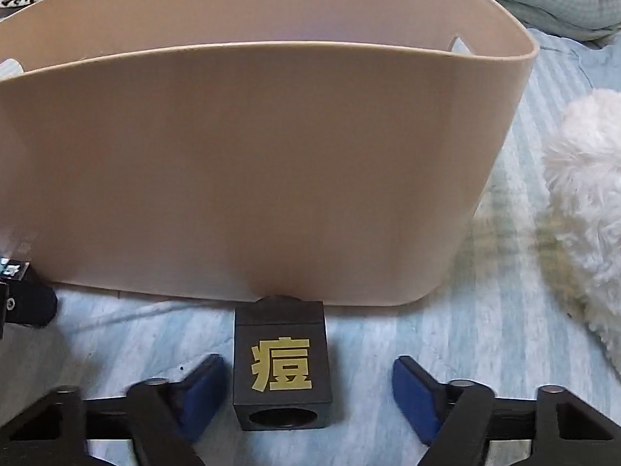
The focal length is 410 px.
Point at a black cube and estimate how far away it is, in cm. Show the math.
Position in the image: (281, 351)
Endpoints: (279, 296), (283, 429)
Apparent span = sqrt((283 - 279)**2 + (429 - 296)**2) = 133 px
True span ~ 4.9 cm
Distance = focal length * true span / apparent span = 410 * 4.9 / 133 = 15.1 cm
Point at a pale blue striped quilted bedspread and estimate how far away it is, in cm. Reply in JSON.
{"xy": [502, 324], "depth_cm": 17.3}
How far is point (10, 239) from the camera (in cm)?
14.9
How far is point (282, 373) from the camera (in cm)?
13.3
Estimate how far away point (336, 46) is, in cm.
8.3
